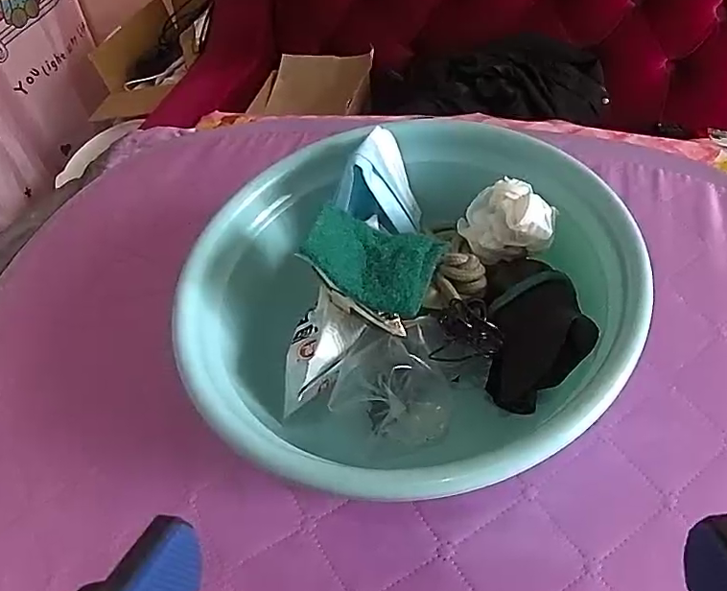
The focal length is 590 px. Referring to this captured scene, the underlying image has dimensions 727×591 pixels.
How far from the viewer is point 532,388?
1.076 feet

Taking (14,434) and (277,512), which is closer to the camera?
(277,512)

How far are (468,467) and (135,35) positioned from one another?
143.2 cm

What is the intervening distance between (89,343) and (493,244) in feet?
1.079

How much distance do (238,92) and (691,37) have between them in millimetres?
899

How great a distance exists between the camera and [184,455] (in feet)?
1.244

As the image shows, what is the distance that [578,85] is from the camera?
0.953 m

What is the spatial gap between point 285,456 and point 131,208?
0.380 metres

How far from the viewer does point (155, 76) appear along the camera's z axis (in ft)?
4.075

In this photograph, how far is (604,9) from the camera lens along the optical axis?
3.203 feet

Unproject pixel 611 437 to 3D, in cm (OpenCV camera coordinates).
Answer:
(15.0, 8.6, 32.9)

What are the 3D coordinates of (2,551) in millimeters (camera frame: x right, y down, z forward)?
(-278, 178, 350)

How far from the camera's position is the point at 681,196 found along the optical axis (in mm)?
445

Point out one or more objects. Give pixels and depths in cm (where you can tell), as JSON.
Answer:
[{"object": "clear plastic bag", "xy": [399, 400]}, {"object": "teal basin", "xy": [227, 299], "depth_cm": 37.1}, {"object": "light blue pack", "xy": [380, 177], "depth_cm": 37.3}, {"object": "crumpled white cloth", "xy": [508, 223], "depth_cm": 34.2}, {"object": "black cloth", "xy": [538, 342], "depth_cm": 31.1}, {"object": "printed packet", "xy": [315, 351], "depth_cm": 32.6}]

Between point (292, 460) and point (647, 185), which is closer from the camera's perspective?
point (292, 460)

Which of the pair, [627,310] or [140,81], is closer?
[627,310]

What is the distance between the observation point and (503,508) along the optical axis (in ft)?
1.045

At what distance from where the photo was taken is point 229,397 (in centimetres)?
30.4
